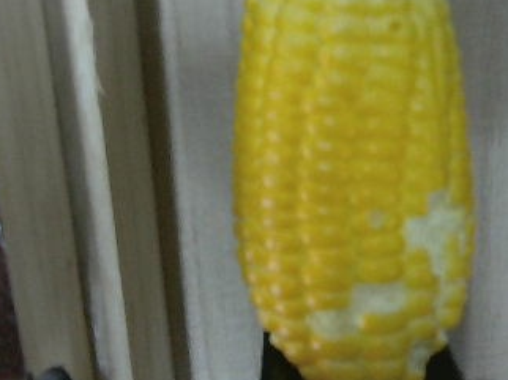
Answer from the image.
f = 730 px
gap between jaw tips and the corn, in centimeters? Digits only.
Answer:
5.9
